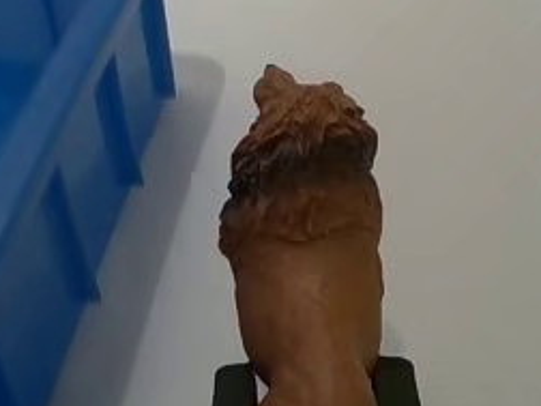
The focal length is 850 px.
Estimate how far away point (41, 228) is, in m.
0.195
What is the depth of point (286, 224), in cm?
16.2
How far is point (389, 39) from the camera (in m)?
0.333
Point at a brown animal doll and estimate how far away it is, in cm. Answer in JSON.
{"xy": [301, 213], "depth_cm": 16.2}
